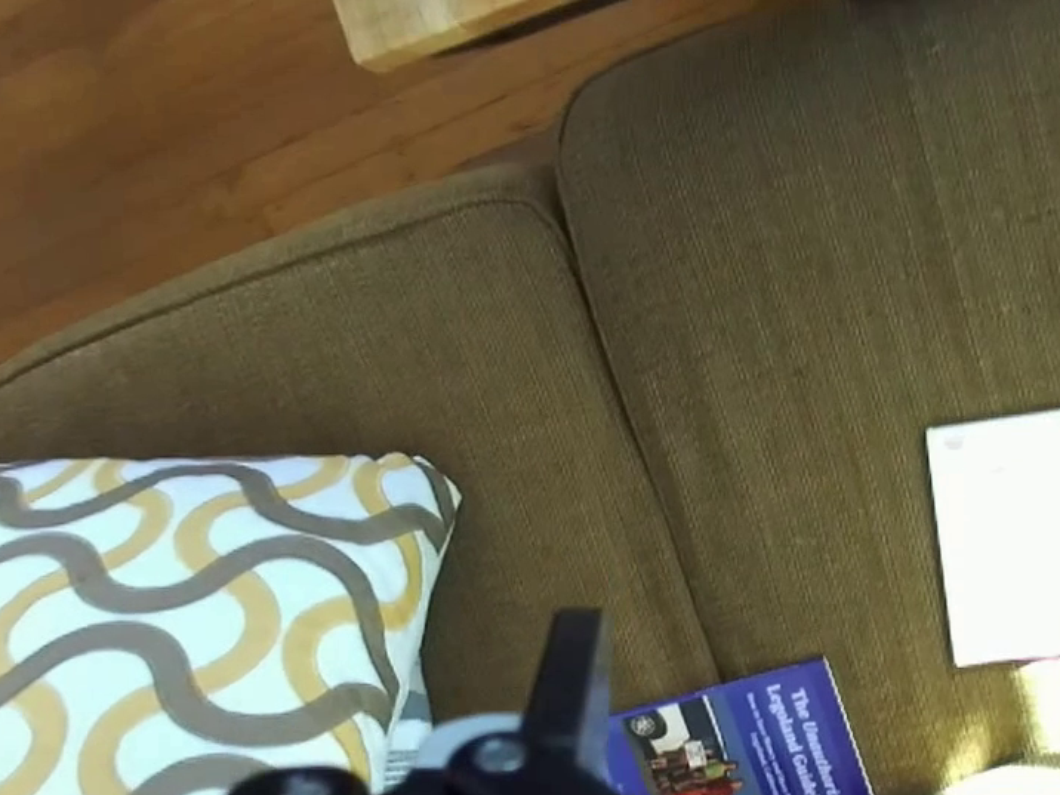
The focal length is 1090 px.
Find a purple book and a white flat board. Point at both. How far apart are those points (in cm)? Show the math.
Purple book: pixel (754, 755), depth ~ 88.9 cm
White flat board: pixel (1025, 535), depth ~ 80.9 cm
Difference in the image plane ~ 26.7 cm
Depth difference = 88.9 - 80.9 = 8.0 cm
Straight-line distance = sqrt(difference in the image plane**2 + depth difference**2) = sqrt(26.7**2 + 8.0**2) = 27.9 cm
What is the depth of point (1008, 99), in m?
0.738
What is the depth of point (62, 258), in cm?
146.0
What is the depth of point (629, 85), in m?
0.785
